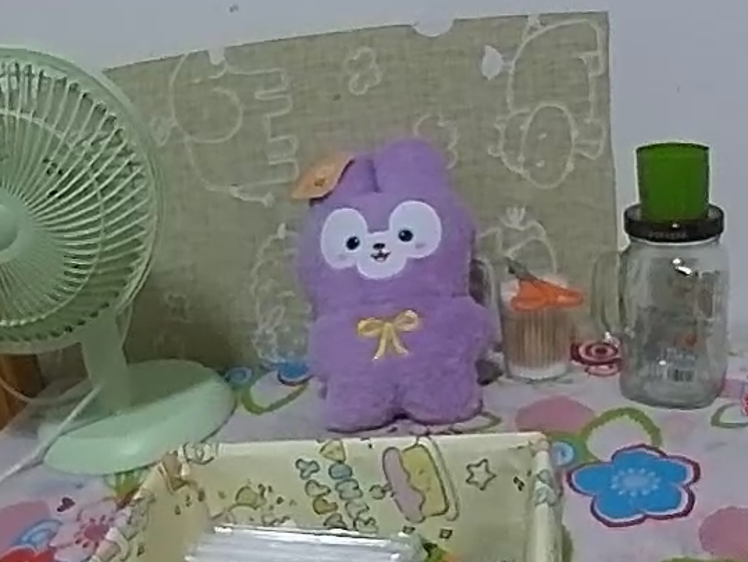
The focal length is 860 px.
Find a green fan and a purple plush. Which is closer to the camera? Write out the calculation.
Green fan: pixel (10, 169), depth ≈ 46.7 cm
Purple plush: pixel (396, 326), depth ≈ 60.5 cm
Comparison: 46.7 < 60.5
Closer to the camera: green fan
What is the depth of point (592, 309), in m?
0.728
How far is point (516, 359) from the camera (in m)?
0.674
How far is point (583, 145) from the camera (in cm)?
67.2
